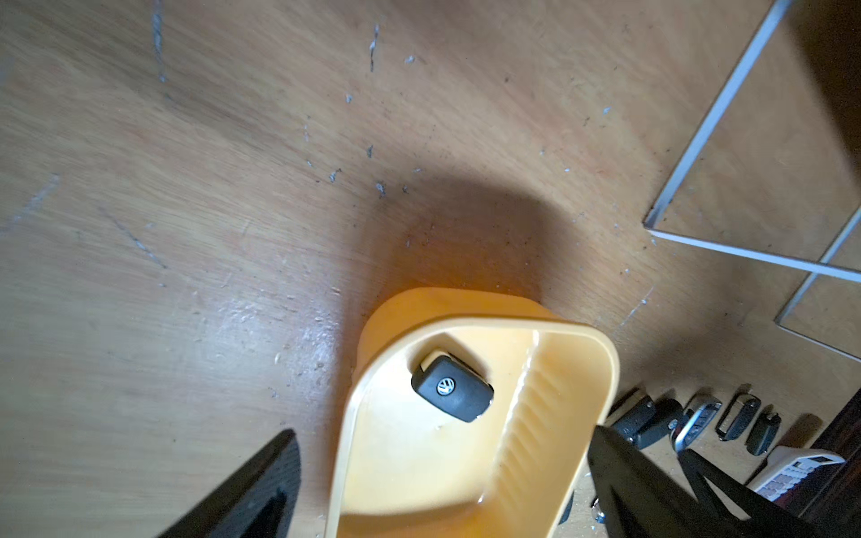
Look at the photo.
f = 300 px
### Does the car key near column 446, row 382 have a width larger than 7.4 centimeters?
Nope

